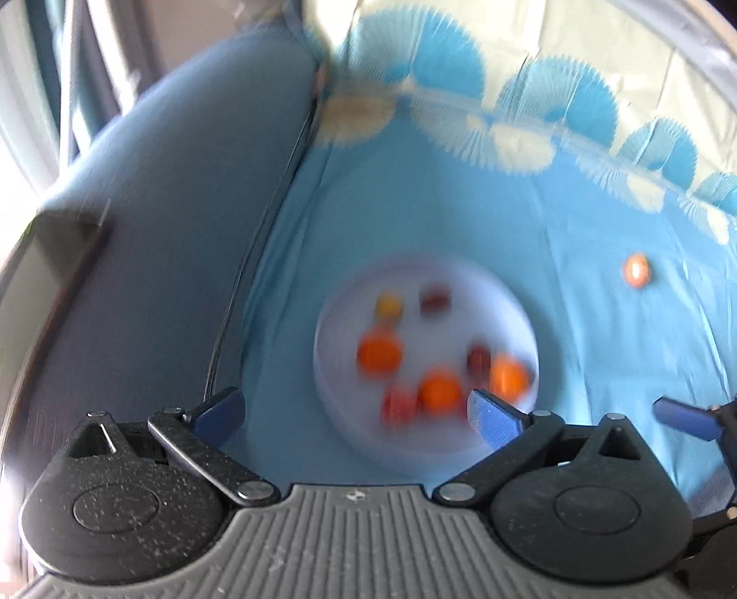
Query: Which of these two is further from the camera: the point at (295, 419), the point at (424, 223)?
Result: The point at (424, 223).
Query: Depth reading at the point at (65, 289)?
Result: 13.3 centimetres.
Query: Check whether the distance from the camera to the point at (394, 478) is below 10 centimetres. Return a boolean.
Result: False
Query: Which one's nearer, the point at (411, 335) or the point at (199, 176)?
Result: The point at (199, 176).
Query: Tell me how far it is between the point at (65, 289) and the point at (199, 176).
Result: 14.1 centimetres.
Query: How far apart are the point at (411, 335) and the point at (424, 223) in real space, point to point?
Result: 15.4 centimetres.
